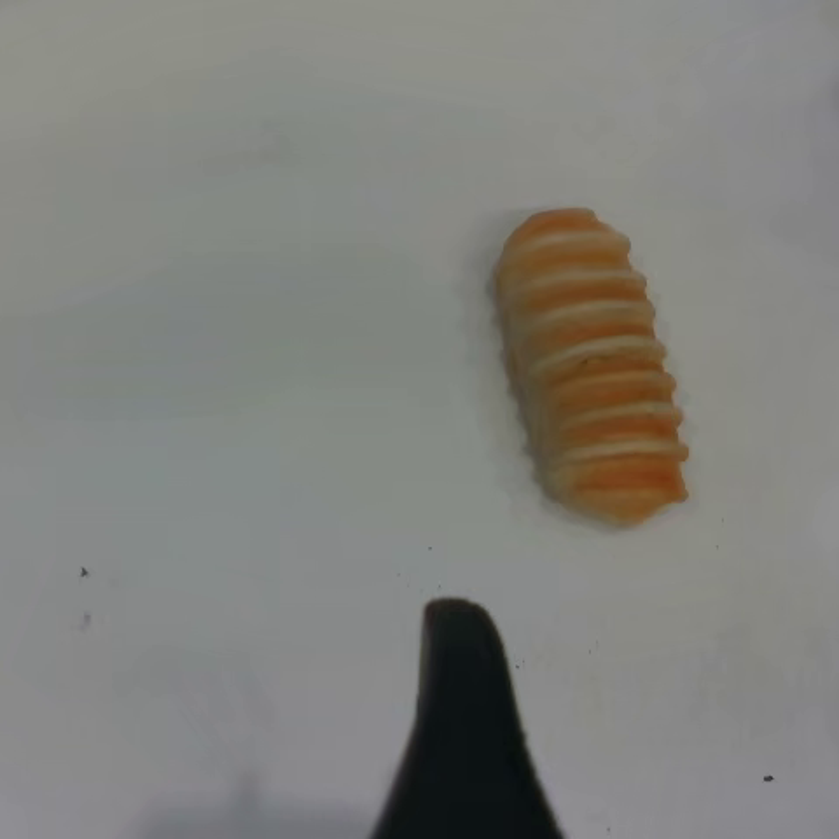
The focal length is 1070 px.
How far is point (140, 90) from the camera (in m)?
0.56
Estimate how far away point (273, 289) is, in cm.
51.8
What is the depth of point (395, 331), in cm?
50.9
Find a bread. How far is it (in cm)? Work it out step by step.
Location: (589, 388)
Edges: (544, 212), (632, 525)
Apparent span = √((632 − 544)² + (525 − 212)²) = 325 px
True span ≈ 14.8 cm
Distance from the camera = focal length × true span ÷ apparent span = 1070 × 14.8 ÷ 325 = 48.7 cm
